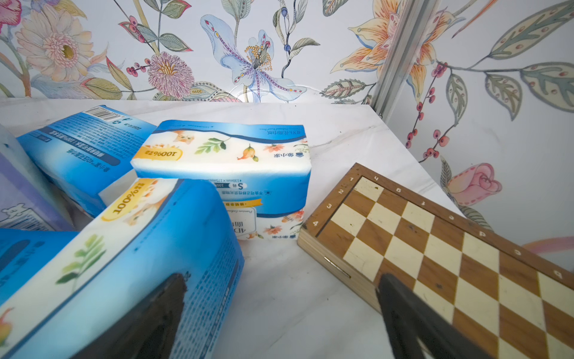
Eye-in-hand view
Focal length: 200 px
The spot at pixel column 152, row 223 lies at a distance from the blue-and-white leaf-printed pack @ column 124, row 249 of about 1.3 centimetres.
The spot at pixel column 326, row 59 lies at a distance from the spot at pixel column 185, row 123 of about 35.1 centimetres.
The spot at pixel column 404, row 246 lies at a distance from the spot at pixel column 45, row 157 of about 32.3 centimetres.
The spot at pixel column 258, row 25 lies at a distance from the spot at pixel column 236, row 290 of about 41.2 centimetres.
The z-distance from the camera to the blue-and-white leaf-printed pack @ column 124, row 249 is 8.3 centimetres.
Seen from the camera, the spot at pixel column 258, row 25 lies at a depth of 38.1 centimetres.
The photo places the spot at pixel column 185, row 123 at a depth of 18.0 centimetres.
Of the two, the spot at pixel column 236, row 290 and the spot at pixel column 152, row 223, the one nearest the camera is the spot at pixel column 152, row 223.
